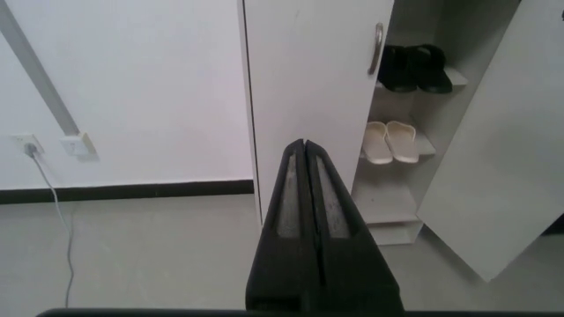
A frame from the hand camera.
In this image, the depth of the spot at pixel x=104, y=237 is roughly 38.4 in.
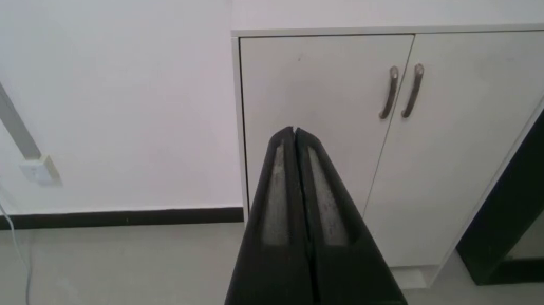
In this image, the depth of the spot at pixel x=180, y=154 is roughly 36.9 in.
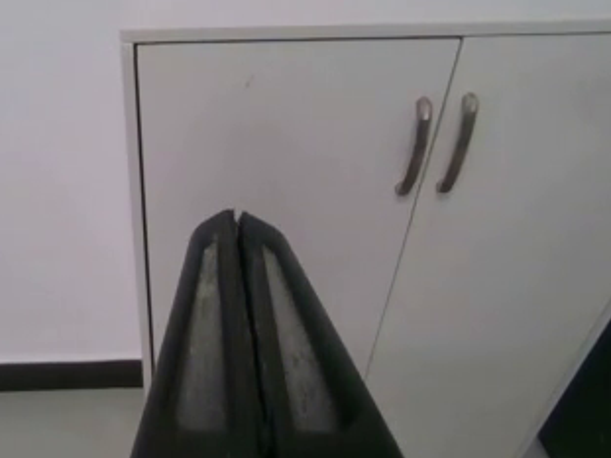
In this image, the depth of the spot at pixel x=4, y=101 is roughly 28.7 in.
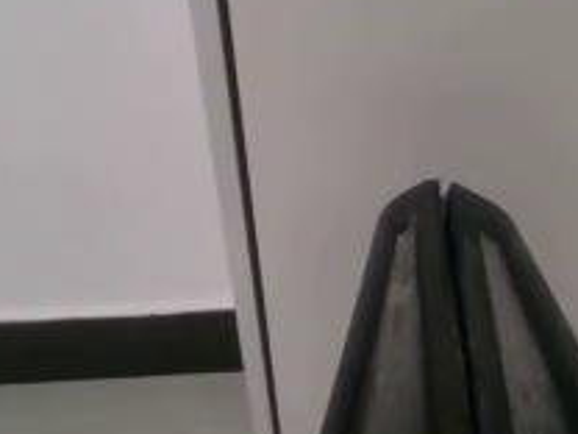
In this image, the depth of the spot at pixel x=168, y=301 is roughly 29.3 in.
